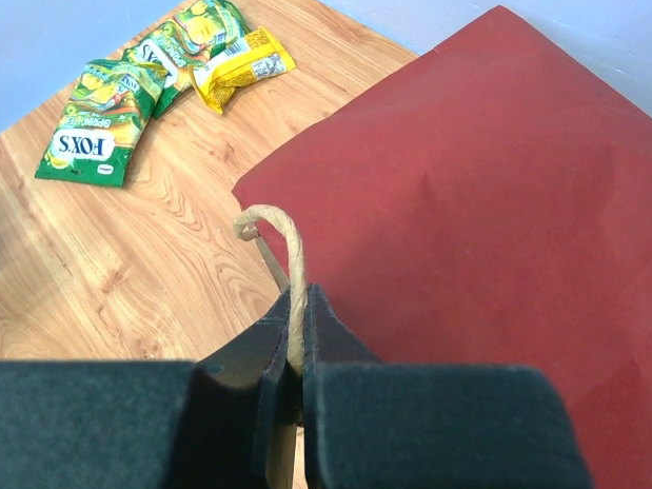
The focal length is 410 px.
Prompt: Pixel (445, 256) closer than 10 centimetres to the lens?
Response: no

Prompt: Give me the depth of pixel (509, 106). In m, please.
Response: approx. 0.280 metres

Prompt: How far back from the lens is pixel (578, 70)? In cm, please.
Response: approx. 29.6 centimetres

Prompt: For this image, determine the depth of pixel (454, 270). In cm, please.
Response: approx. 23.7 centimetres

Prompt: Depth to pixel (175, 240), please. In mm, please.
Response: approx. 423 millimetres

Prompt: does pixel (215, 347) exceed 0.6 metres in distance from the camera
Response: no

